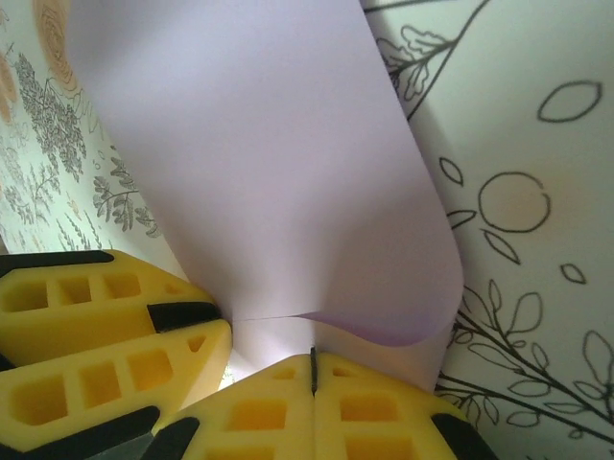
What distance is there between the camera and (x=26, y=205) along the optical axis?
1.013 ft

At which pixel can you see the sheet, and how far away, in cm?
[279, 163], 7.9 cm

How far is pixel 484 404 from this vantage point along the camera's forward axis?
65 millimetres

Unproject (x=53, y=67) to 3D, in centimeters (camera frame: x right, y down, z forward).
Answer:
(-10.9, -6.9, 15.8)

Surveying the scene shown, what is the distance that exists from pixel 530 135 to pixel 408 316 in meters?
0.037

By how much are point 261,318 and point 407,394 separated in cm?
4.9

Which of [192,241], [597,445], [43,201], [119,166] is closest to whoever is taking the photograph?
[597,445]

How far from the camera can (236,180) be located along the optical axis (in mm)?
92

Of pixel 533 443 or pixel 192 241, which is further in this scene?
pixel 192 241

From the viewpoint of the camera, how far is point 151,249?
147 mm

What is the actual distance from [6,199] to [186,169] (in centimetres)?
38.0

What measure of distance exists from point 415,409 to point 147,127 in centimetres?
10.6

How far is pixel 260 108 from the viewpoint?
0.078m

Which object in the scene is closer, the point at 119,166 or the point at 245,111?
the point at 245,111

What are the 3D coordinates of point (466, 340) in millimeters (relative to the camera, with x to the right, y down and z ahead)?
(27, 19, 63)

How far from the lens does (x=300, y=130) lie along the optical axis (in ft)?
0.236

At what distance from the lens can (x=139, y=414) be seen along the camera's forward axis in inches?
3.29

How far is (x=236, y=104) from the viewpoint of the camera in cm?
8.2
